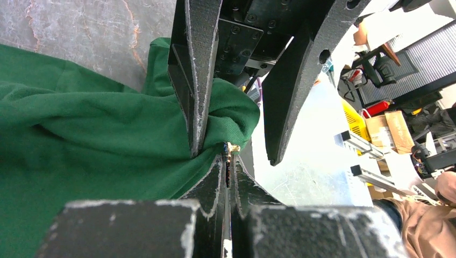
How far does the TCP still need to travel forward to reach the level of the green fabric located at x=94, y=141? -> 5 centimeters
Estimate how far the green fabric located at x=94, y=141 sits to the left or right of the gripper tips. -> left 13 centimeters
